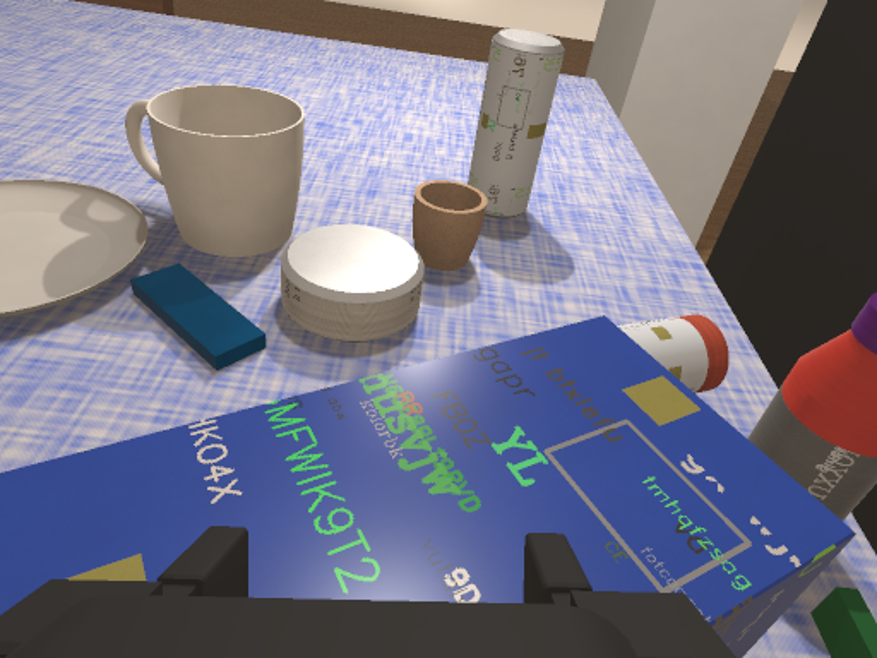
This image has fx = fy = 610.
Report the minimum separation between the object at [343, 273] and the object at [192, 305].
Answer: 2.3 centimetres
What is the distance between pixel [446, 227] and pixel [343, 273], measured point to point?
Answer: 8.8 centimetres
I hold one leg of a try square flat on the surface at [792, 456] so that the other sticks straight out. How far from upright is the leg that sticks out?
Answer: 90 degrees
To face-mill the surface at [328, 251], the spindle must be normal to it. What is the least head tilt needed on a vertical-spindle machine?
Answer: 0 degrees
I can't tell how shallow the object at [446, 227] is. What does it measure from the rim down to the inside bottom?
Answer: 4.3 centimetres
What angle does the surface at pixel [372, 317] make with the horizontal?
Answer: 90 degrees
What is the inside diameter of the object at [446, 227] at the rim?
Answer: 4.2 centimetres
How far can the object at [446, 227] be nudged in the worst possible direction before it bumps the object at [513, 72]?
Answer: 5.3 centimetres
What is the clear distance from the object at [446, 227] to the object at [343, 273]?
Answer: 2.3 centimetres
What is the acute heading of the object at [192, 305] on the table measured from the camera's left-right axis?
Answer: 42 degrees
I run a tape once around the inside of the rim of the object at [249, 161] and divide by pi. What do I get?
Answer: 9.1 centimetres
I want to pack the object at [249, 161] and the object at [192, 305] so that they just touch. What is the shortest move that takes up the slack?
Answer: 2.9 centimetres
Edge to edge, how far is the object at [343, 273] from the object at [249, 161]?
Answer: 3.2 centimetres
